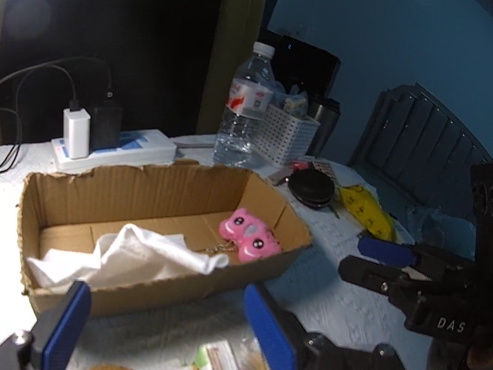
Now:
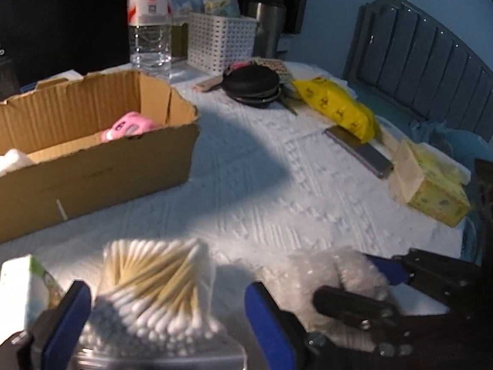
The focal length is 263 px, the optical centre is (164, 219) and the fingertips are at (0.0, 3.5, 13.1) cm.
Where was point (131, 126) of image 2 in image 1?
[250, 225]
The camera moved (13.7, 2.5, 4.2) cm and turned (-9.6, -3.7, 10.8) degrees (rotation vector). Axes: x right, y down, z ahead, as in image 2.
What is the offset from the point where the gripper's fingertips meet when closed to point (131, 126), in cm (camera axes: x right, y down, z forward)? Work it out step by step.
Match in image 1: (250, 225)
Lens distortion: small
With the camera's turn undone = (250, 225) rotated by (9.6, 3.7, -10.8) degrees = (266, 162)
Disparity in x = 266 - 131 = 135 px
Pixels from centre = 266 - 164 = 102 px
Depth = (focal length × move right - pixels from centre × move ahead) / disparity = (263 × 13.7 - 102 × 4.2) / 135 = (3603.1 - 428.4) / 135 = 3174.7 / 135 = 23.5 cm
Right of the camera ≈ -3.1 cm
Down from the camera ≈ -8.7 cm
From the fingertips = (right, down, depth) - fingertips = (-3.1, -8.7, 23.5) - (0.0, 3.5, 13.1) = (-3.1, -12.2, 10.4) cm
Between the fingers? no
